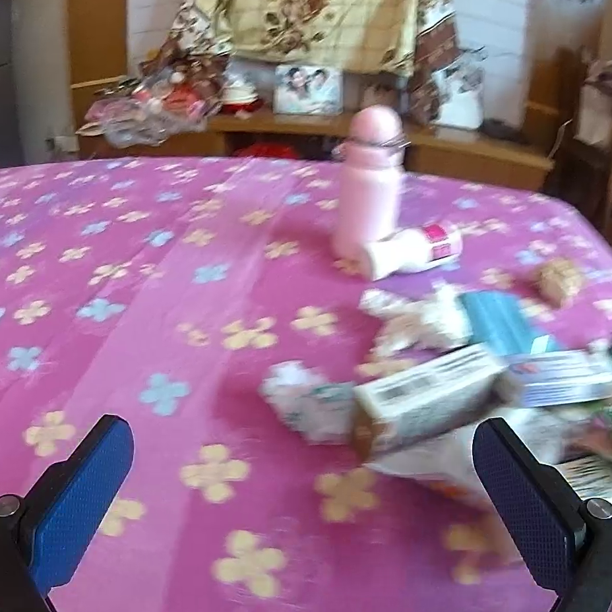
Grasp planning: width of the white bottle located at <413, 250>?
47 millimeters
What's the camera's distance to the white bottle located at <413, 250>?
409 millimeters
